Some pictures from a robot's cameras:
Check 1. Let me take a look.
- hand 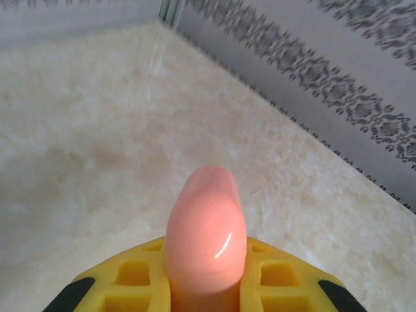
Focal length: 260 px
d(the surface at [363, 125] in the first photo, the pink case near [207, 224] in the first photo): 22 inches.
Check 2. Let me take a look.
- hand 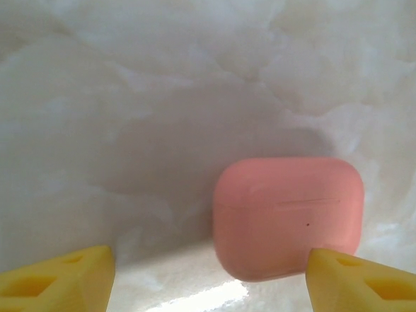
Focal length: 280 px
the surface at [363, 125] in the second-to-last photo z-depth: 20 inches.
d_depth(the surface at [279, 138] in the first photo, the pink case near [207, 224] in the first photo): 16 inches.
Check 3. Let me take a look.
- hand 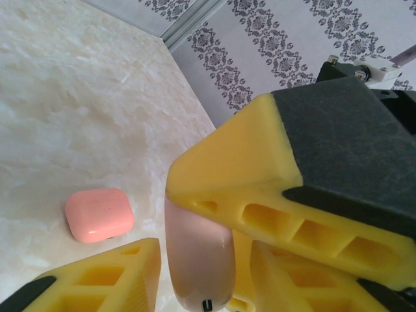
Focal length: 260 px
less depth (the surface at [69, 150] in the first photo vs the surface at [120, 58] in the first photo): The surface at [69, 150] in the first photo.
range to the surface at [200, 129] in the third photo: 21 inches.
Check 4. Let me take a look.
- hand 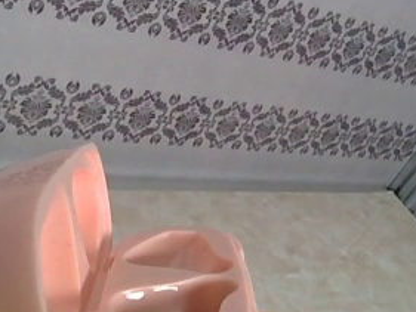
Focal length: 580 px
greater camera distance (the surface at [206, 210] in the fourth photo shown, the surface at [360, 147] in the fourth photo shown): The surface at [360, 147] in the fourth photo shown.
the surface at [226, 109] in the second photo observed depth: 4 inches.
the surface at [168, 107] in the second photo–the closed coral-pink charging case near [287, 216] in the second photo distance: 2 inches.
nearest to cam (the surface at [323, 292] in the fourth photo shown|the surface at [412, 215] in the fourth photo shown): The surface at [323, 292] in the fourth photo shown.
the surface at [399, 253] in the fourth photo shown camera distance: 31 inches.
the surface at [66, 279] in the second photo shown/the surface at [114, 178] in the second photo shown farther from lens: The surface at [114, 178] in the second photo shown.
